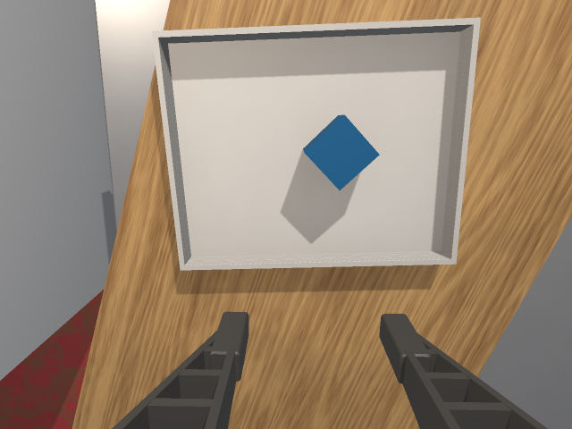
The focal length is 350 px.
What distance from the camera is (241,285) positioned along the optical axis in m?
0.315

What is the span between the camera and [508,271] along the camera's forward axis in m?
0.306

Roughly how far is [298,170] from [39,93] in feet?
2.149

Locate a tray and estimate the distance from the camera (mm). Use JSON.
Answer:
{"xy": [281, 104], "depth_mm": 271}

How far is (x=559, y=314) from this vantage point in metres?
0.316

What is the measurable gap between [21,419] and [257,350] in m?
1.354

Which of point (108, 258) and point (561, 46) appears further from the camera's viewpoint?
point (108, 258)

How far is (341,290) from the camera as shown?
31.4 cm

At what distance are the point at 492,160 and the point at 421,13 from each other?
126 millimetres

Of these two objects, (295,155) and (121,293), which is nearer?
(295,155)

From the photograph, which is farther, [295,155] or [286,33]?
[295,155]

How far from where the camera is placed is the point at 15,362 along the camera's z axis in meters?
0.639

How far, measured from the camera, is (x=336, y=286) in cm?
31.3

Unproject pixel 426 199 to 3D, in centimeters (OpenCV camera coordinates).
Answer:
(11.6, -1.2, 28.8)

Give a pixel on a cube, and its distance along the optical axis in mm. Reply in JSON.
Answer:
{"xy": [340, 151], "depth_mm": 242}

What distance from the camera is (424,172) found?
0.282 meters

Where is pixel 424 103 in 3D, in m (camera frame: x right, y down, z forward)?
(0.107, -0.086, 0.269)

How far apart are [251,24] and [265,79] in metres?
0.041

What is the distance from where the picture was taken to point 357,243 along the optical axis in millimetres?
299
